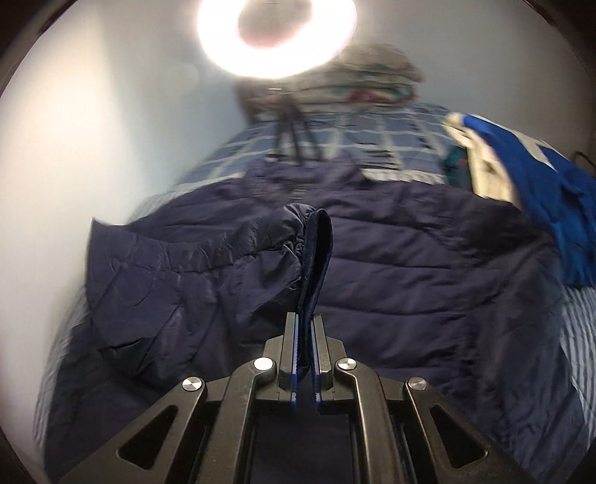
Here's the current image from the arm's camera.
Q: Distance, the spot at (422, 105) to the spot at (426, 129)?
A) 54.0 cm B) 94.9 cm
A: A
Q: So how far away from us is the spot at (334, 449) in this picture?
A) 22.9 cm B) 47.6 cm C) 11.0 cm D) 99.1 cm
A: C
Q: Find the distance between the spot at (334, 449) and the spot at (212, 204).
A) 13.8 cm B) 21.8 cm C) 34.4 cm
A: C
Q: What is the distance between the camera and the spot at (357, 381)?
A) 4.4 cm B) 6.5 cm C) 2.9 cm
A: B
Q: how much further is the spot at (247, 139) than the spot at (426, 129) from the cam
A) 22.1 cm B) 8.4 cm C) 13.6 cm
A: C
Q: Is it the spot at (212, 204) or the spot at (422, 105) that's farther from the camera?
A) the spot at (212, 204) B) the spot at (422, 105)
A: B
